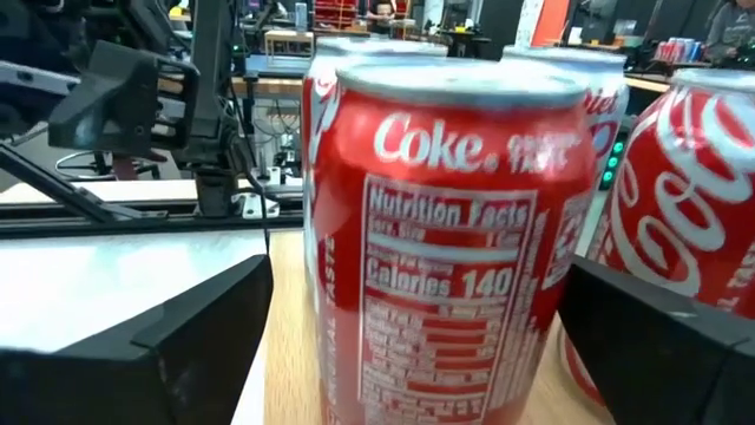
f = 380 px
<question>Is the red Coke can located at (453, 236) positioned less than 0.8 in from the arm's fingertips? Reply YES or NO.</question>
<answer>NO.</answer>
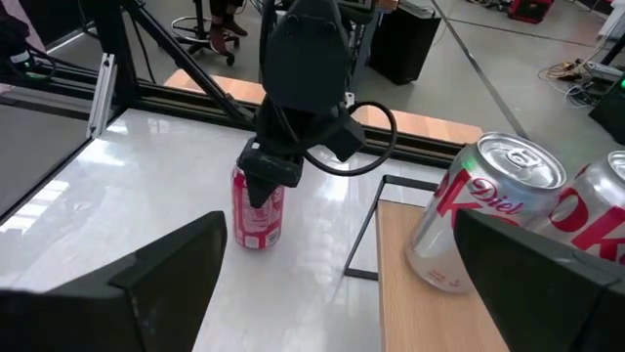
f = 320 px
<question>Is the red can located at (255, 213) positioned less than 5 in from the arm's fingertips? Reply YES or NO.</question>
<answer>NO.</answer>
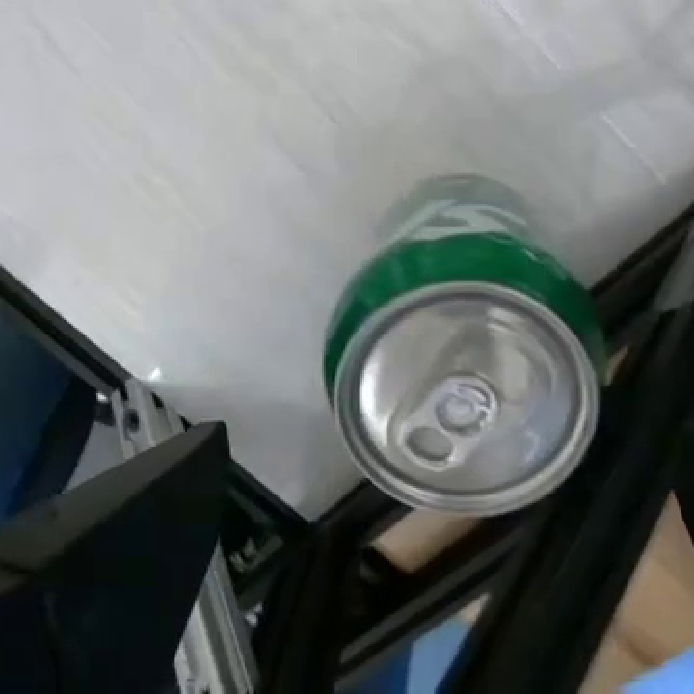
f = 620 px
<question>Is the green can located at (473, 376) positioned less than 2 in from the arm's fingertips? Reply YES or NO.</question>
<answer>YES.</answer>
